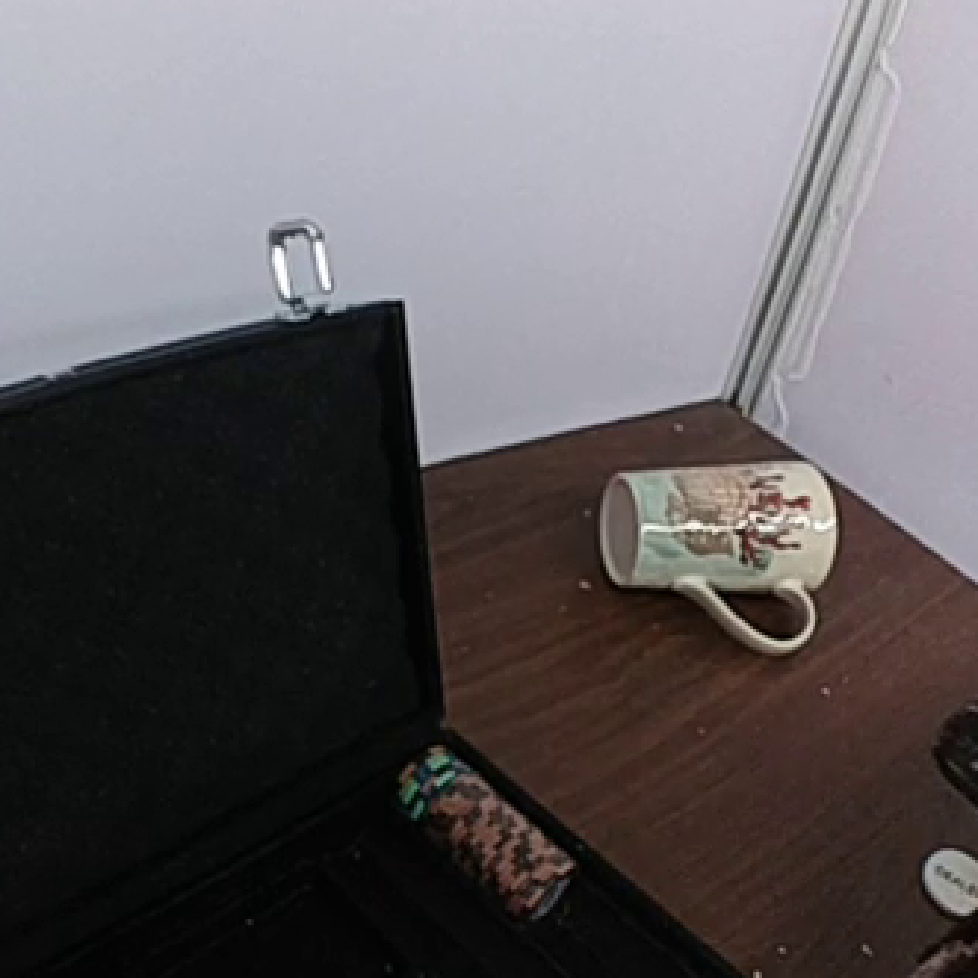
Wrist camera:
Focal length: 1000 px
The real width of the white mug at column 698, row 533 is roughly 10.1 cm.
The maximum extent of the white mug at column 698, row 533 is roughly 15.4 cm.
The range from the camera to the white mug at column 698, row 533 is 61.5 cm.
